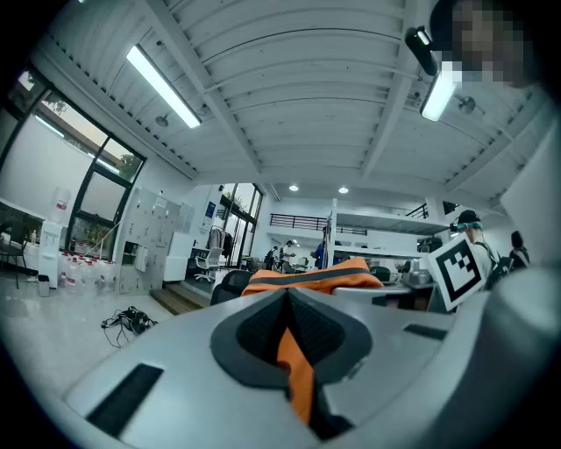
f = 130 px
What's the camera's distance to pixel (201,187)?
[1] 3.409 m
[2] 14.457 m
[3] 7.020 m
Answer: 1
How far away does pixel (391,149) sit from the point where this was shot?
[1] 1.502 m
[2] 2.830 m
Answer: 1
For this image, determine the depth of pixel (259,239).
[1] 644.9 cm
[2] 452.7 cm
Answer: 1
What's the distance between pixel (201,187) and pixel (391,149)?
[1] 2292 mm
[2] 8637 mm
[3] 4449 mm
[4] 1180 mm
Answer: 3
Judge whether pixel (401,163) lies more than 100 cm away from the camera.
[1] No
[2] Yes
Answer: 2
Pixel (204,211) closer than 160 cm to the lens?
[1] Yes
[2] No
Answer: 2
